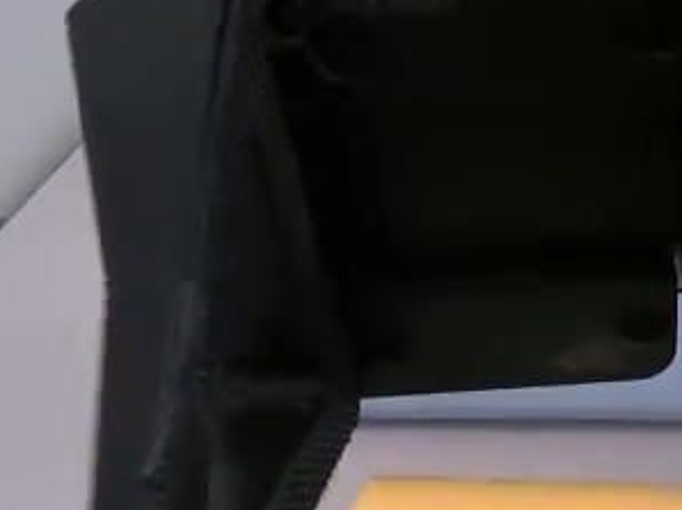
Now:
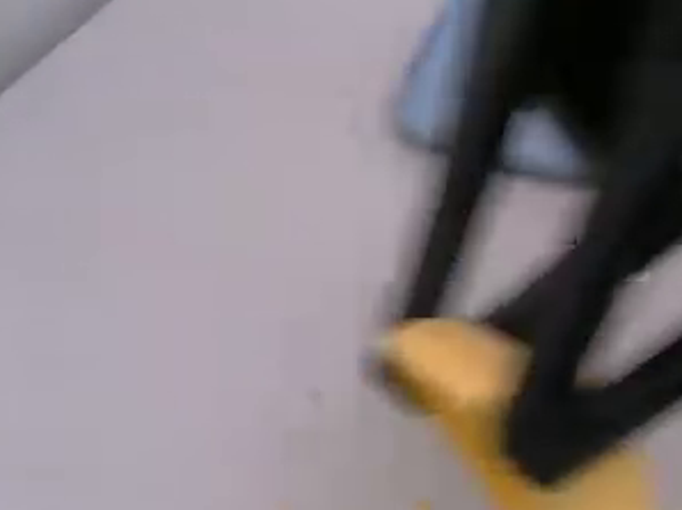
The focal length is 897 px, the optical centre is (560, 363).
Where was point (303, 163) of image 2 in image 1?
hidden
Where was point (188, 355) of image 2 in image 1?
out of view
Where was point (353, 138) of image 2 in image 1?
hidden
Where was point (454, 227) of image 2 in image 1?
moved
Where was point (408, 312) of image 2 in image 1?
moved
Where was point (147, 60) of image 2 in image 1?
out of view
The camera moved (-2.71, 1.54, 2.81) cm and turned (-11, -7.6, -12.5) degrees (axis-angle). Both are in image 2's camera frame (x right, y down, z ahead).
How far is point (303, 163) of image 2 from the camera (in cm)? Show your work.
Match in image 1: hidden, so can't triangulate
Depth by eye ≈ 43.4 cm
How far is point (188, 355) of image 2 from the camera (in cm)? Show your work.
Match in image 1: out of view, so can't triangulate
Depth by eye ≈ 34.5 cm
